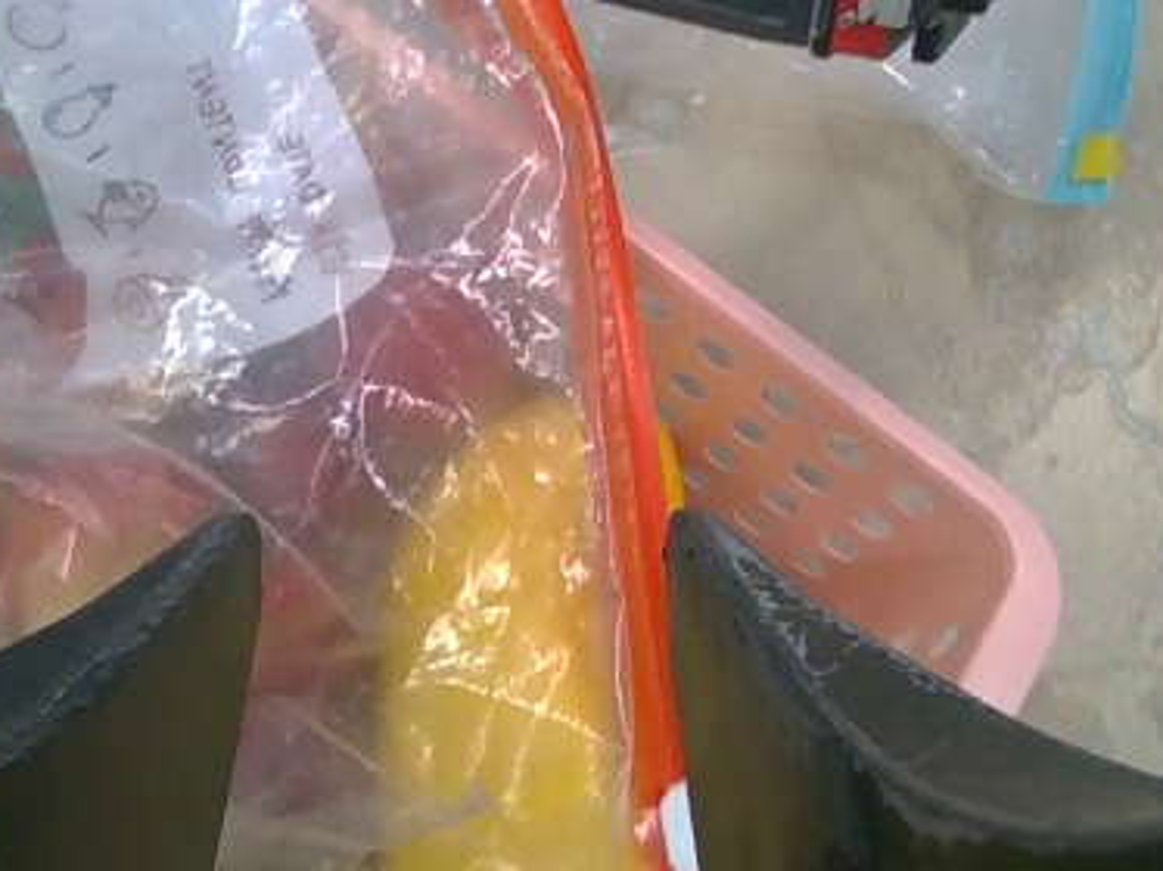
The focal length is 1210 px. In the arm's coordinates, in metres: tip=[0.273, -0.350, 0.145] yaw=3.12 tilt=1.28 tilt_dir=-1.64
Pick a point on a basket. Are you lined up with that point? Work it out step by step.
Basket: pixel (900, 539)
Spot straight below the gripper: (392, 700)
Error right in the picture ≈ 0.094 m
Error up in the picture ≈ 0.024 m
Picture right, in the arm's axes = (cos(yaw), sin(yaw)) = (cos(3.12), sin(3.12)) = (-1.000, 0.022)
Picture up, in the arm's axes = (-sin(yaw), cos(yaw)) = (-0.022, -1.000)
Move = error right × picture right + error up × picture up = 0.094 × (-1.000, 0.022) + 0.024 × (-0.022, -1.000) = (-0.095, -0.022) m
Goal = tip + move = (0.273, -0.350) + (-0.095, -0.022) = (0.178, -0.372) m
Distance to move = √((-0.095)² + (-0.022)²) = 0.098 m
Lined up (within 0.02 m)? 0.098 ≥ 0.02, so no
